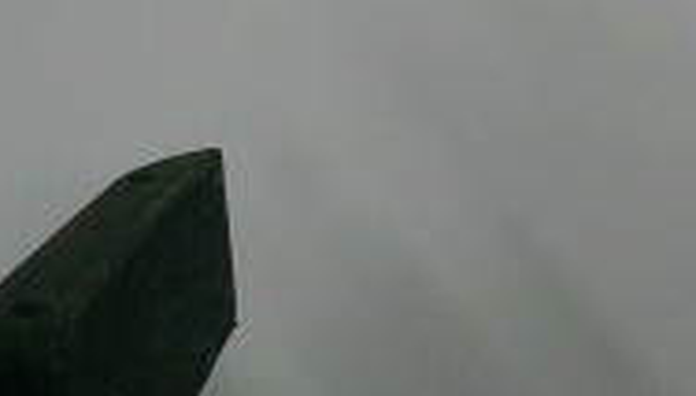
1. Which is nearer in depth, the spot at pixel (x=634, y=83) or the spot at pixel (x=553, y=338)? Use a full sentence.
Comparing the spot at pixel (x=634, y=83) with the spot at pixel (x=553, y=338), the nearer to the camera is the spot at pixel (x=553, y=338).
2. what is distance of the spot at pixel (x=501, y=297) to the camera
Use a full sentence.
The photo places the spot at pixel (x=501, y=297) at a depth of 134 mm.
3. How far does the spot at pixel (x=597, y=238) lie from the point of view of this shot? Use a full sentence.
From the lens, the spot at pixel (x=597, y=238) is about 140 mm away.
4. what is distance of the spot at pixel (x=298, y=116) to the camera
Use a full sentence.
The distance from the camera to the spot at pixel (x=298, y=116) comes out to 144 mm.
